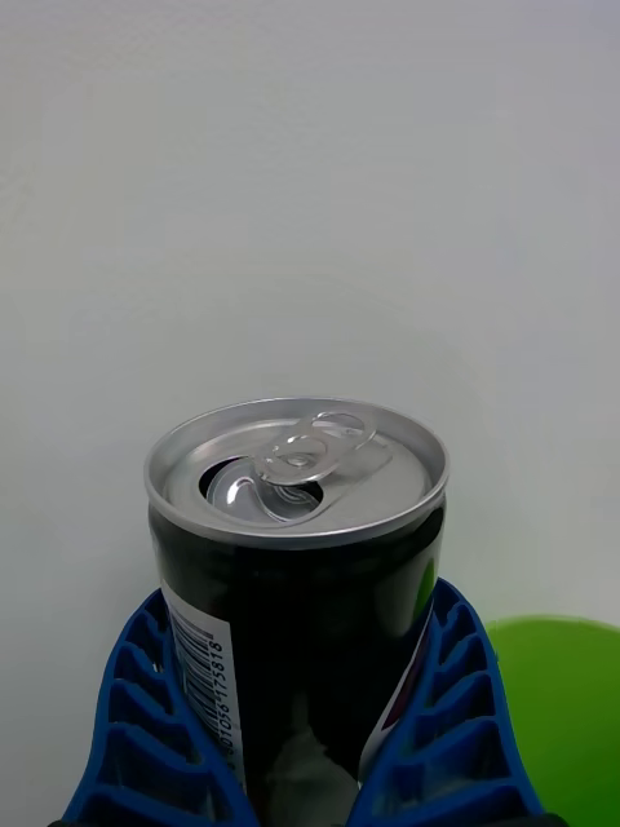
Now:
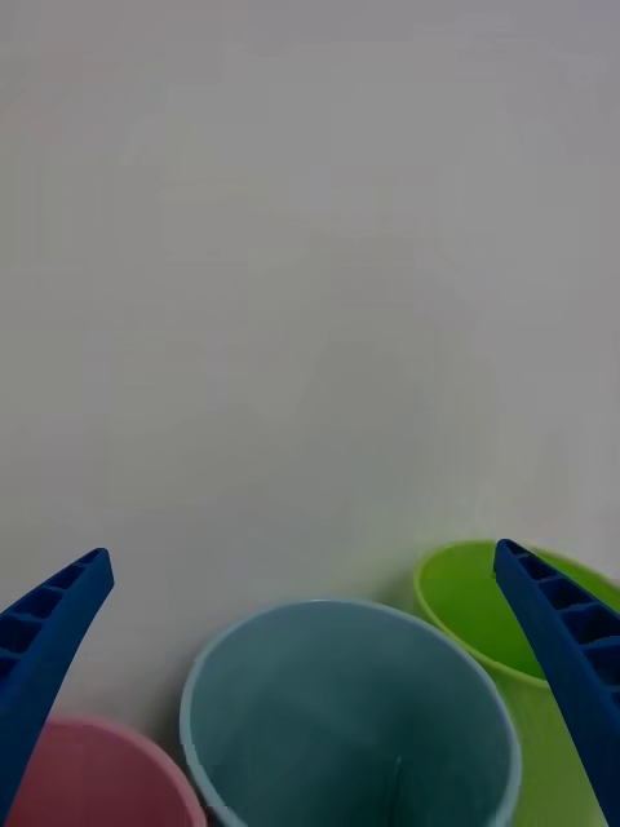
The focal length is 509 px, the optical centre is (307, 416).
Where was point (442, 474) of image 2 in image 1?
[471, 540]
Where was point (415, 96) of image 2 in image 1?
[375, 30]
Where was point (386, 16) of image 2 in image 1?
out of view
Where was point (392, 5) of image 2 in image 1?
out of view
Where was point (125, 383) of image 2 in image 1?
out of view
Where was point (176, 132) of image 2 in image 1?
out of view
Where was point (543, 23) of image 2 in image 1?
out of view
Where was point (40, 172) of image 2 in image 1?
out of view
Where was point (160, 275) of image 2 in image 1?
out of view
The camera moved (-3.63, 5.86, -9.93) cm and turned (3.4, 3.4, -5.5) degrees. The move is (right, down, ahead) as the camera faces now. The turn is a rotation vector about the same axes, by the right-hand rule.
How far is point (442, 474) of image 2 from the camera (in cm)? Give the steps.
Match in image 1: (471, 540)
Lens distortion: small
Without the rotation = (471, 540) rotated by (-3.4, -3.4, 5.5) degrees = (427, 584)
Parallax in y = 584 - 474 = 110 px
Pixels from centre = 584 - 416 = 168 px
Depth = (focal length * move down - pixels from centre * move ahead) / parallax = (509 * 5.86 - 168 * (-9.93)) / 110 = (2982.74 - (-1668.24)) / 110 = 4650.98 / 110 = 42.3 cm
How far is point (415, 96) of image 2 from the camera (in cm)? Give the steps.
Match in image 1: (375, 30)
Lens distortion: small
Without the rotation = (375, 30) rotated by (-3.4, -3.4, 5.5) degrees = (376, 85)
Parallax in x = 376 - 415 = -39 px
Pixels from centre = 376 - 307 = 69 px
Depth = (focal length * move right - pixels from centre * move ahead) / parallax = (509 * (-3.63) - 69 * (-9.93)) / (-39) = (-1847.67 - (-685.17)) / (-39) = -1162.5 / (-39) = 29.8 cm
